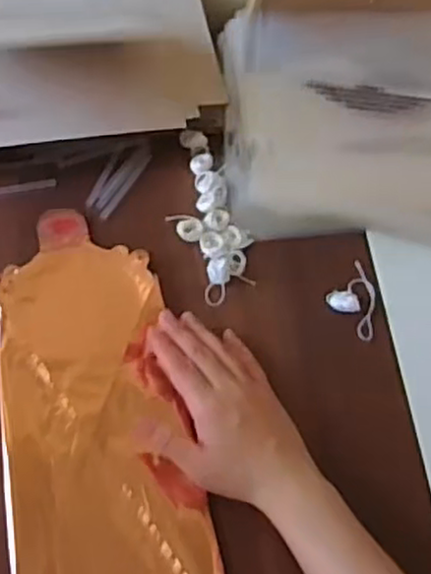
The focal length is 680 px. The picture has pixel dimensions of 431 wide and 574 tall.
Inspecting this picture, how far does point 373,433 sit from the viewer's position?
515 millimetres

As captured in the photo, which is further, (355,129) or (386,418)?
(355,129)

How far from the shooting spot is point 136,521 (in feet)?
1.46

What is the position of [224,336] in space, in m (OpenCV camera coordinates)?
(0.006, 0.038, 0.522)

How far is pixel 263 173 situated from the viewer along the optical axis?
1.972 feet

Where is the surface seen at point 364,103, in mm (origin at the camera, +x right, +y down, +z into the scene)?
(127, -158, 648)

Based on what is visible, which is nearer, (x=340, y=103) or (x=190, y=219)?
(x=190, y=219)

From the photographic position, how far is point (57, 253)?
1.806 ft

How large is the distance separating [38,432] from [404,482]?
0.869 feet

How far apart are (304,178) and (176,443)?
0.27 m

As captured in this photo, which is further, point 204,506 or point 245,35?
point 245,35

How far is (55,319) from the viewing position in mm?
514

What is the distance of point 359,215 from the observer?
61.3 centimetres

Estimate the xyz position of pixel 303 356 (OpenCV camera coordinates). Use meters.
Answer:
(0.066, 0.055, 0.533)

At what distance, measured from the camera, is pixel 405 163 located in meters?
0.63

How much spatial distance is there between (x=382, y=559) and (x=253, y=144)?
1.163 ft

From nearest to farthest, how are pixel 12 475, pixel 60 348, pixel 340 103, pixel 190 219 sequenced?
pixel 12 475 < pixel 60 348 < pixel 190 219 < pixel 340 103

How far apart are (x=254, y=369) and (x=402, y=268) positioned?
0.17 meters

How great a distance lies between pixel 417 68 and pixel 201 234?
0.27m

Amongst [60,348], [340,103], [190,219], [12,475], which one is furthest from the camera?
[340,103]

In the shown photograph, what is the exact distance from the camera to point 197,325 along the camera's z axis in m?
0.51

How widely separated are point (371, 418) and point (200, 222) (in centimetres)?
20.7

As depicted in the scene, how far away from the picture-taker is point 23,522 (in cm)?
43.4
